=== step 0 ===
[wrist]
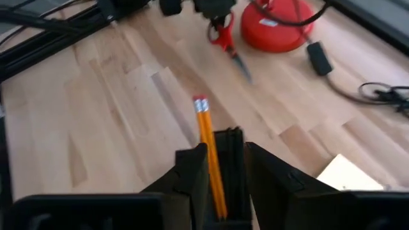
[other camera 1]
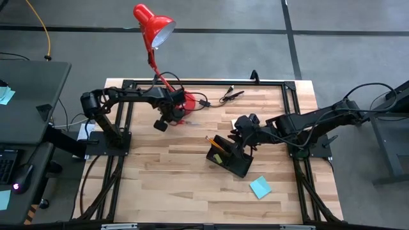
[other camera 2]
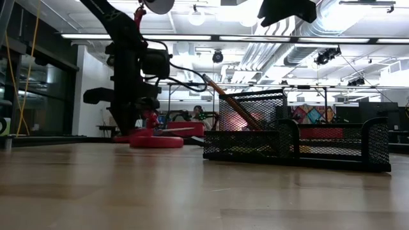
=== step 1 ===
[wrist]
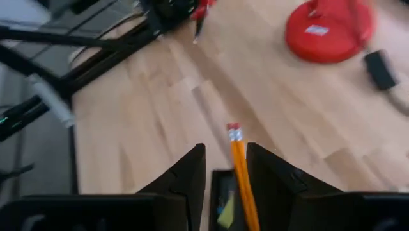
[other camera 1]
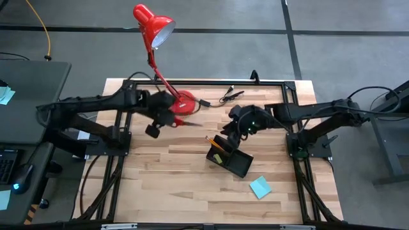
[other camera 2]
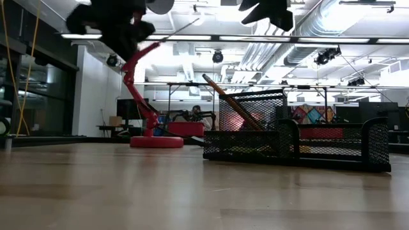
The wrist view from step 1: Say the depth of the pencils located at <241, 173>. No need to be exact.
It's roughly 25 cm from the lens.
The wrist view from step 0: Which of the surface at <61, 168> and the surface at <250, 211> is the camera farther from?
The surface at <61, 168> is the more distant one.
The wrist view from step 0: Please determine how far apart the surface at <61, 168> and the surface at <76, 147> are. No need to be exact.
Straight line: 4 cm.
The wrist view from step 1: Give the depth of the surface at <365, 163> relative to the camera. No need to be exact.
Close to 29 cm.
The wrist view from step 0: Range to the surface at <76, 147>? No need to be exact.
Close to 39 cm.
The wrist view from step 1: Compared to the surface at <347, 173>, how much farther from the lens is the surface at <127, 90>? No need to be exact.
It's 23 cm deeper.
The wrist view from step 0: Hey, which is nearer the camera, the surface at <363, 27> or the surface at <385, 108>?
The surface at <385, 108> is closer.
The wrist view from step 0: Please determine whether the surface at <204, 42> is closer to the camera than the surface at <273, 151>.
nope
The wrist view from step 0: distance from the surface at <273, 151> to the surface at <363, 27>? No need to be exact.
Approximately 32 cm.
